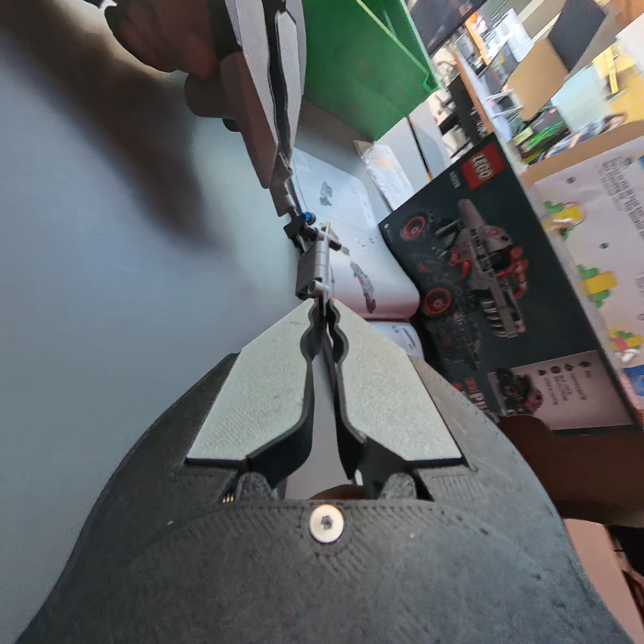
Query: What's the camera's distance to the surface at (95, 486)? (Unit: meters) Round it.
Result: Approx. 0.12 m
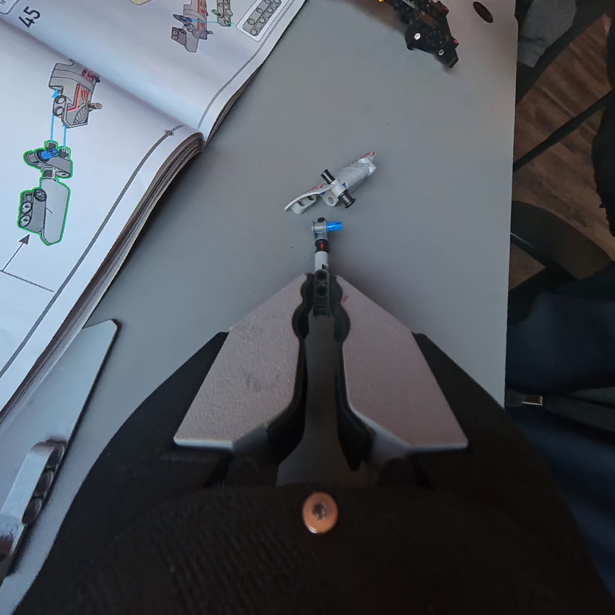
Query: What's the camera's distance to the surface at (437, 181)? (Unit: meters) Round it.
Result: Approx. 0.24 m
